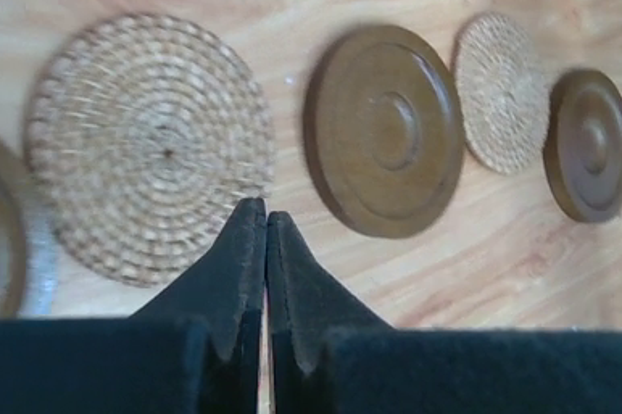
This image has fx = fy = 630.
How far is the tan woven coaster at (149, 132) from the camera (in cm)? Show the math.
True size: about 10.3 cm
Edges: (55, 224), (234, 55)
Size in the image = sqrt((234 - 55)^2 + (224 - 55)^2) = 246 px
Distance from the camera = focal length * true size / size in the image = 630 * 10.3 / 246 = 26.4 cm
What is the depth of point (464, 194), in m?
0.37
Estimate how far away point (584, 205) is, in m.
0.43
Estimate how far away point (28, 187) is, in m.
0.21
